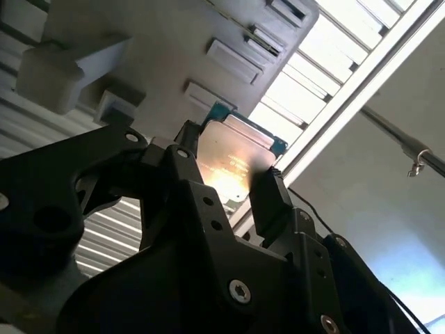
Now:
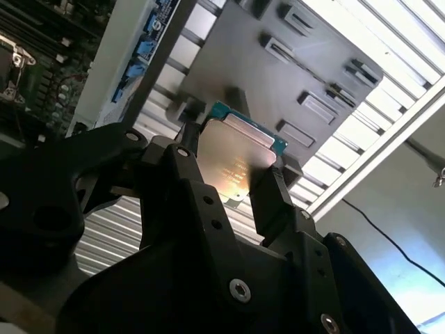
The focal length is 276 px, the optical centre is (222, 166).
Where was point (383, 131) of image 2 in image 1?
[330, 97]
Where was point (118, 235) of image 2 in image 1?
hidden
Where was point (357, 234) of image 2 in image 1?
[347, 235]
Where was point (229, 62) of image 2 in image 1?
out of view
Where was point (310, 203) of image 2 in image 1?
hidden
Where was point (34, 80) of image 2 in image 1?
out of view
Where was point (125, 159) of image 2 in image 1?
on the gripper
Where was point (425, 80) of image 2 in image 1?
[381, 23]
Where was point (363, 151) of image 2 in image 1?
[308, 124]
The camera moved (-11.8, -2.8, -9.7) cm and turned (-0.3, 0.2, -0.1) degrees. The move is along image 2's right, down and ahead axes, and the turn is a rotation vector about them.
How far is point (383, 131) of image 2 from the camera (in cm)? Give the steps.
In image 1: (330, 97)
Lens distortion: small
Corrected for the turn = (330, 97) rotated by (0.3, -0.2, 0.1) degrees = (329, 96)
Disparity in x = 329 - 383 = -54 px
Pixels from centre = 329 - 222 = 107 px
Depth = (focal length * move right - pixels from centre * move ahead) / disparity = (276 * (-11.8) - 107 * (-9.7)) / (-54) = (-3256.8 - (-1037.9)) / (-54) = -2218.9 / (-54) = 41.1 cm
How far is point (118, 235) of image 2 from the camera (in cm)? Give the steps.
In image 1: hidden, so can't triangulate
Estimated depth: about 50.8 cm
